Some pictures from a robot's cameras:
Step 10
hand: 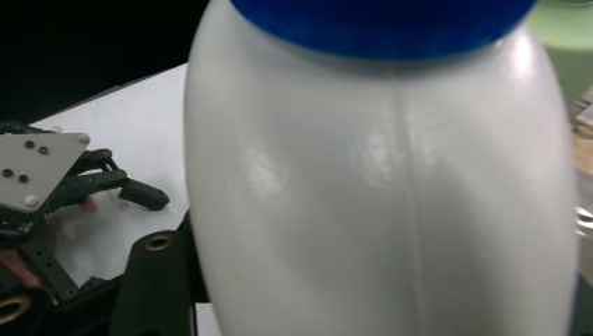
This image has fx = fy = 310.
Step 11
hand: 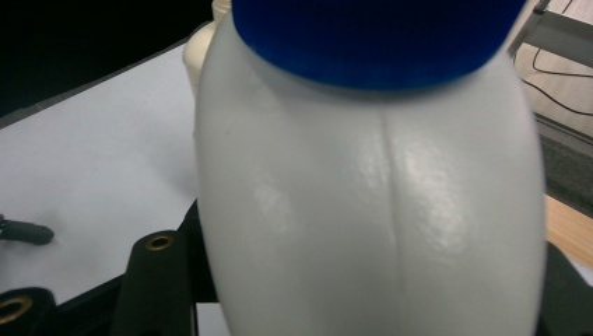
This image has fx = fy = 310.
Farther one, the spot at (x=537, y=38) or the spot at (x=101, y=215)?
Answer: Seen from the camera, of the spot at (x=537, y=38) and the spot at (x=101, y=215) the further one is the spot at (x=537, y=38).
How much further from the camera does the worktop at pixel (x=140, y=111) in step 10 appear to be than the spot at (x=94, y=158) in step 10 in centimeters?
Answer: Along the optical axis, the worktop at pixel (x=140, y=111) in step 10 lies beyond the spot at (x=94, y=158) in step 10 by 12.7 centimetres.
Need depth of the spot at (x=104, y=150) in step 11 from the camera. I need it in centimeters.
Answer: The spot at (x=104, y=150) in step 11 has a depth from the camera of 39.8 centimetres.
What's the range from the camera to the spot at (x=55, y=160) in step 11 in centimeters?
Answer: Along the camera's viewing axis, the spot at (x=55, y=160) in step 11 is 38.5 centimetres out.
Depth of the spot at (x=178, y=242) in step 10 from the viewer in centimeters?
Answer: The spot at (x=178, y=242) in step 10 lies at roughly 7.4 centimetres from the camera.
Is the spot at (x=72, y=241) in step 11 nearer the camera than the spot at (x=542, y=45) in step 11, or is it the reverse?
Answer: Comparing the spot at (x=72, y=241) in step 11 with the spot at (x=542, y=45) in step 11, the nearer to the camera is the spot at (x=72, y=241) in step 11.
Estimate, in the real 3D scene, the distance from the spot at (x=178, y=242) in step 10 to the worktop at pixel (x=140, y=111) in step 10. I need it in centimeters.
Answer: As the crow flies, the spot at (x=178, y=242) in step 10 to the worktop at pixel (x=140, y=111) in step 10 is 36.4 centimetres.
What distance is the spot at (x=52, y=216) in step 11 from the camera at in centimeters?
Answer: The spot at (x=52, y=216) in step 11 sits 33.9 centimetres from the camera.
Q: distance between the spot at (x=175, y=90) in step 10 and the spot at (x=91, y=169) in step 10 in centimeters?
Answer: A straight line from the spot at (x=175, y=90) in step 10 to the spot at (x=91, y=169) in step 10 would be 17.8 centimetres long.
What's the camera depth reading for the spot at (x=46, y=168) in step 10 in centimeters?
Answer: In camera coordinates, the spot at (x=46, y=168) in step 10 has a depth of 18.3 centimetres.
